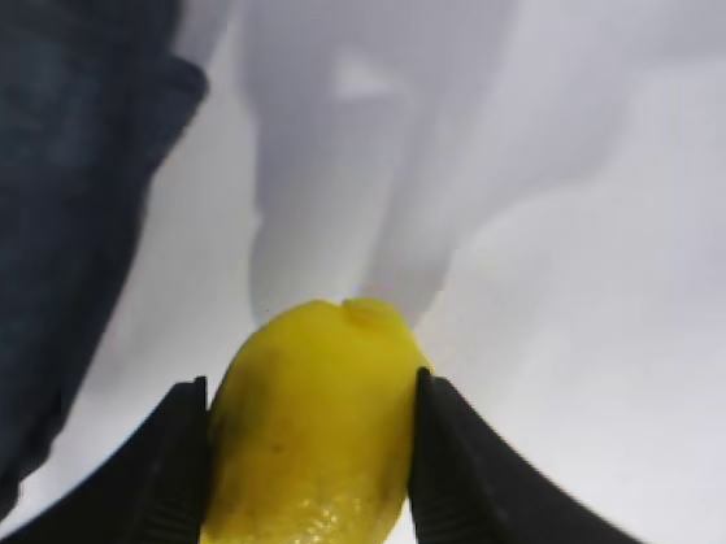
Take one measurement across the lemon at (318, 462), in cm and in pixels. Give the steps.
Actual size ~ 3.5 cm
Edges: (214, 447), (408, 476)
Size in the image = sqrt((408 - 214)**2 + (476 - 447)**2) = 196 px
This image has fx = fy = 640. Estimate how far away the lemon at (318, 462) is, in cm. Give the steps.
Depth = focal length * actual size / size in the image = 640 * 3.5 / 196 = 11.4 cm
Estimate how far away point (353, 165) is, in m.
0.17
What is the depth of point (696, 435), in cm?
16.0
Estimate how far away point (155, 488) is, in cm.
8.1
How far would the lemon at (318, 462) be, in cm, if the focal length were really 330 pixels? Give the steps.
Depth = focal length * actual size / size in the image = 330 * 3.5 / 196 = 5.9 cm
